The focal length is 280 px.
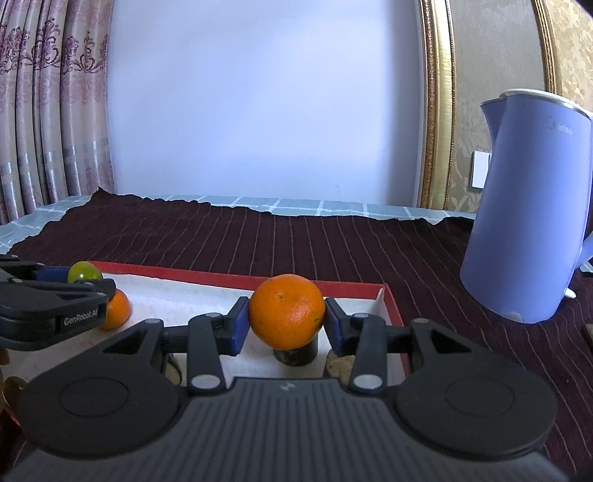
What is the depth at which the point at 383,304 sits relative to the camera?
0.699 feet

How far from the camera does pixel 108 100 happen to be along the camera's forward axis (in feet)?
3.029

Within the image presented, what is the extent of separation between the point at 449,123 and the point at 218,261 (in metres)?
0.581

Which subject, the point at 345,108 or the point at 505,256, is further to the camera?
the point at 345,108

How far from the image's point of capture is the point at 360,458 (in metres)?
0.035

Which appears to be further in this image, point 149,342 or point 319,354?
point 319,354

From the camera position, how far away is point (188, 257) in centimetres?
34.0

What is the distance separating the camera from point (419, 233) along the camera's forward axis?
40.2 centimetres

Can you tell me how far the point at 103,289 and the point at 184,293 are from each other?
8.7cm

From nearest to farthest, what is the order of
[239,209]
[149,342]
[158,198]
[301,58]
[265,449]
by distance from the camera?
[265,449] < [149,342] < [239,209] < [158,198] < [301,58]

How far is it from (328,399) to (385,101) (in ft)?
2.516

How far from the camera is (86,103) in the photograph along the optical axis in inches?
34.27

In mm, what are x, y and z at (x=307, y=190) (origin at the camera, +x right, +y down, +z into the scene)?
(60, -139, 823)

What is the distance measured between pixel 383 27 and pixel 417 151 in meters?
0.368

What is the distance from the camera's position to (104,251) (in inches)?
13.78

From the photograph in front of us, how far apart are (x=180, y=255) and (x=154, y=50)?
92.7 centimetres

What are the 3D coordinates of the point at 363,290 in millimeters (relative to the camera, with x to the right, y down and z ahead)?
(64, 46, 225)

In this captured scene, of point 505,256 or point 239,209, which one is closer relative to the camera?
point 505,256

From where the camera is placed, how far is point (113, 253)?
34.9cm

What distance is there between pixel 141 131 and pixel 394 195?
0.955 metres

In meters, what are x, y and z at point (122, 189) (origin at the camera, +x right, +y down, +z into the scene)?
(-0.740, -0.210, 1.067)

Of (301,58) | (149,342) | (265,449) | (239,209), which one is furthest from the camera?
(301,58)

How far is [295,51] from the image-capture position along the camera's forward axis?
66.8 centimetres
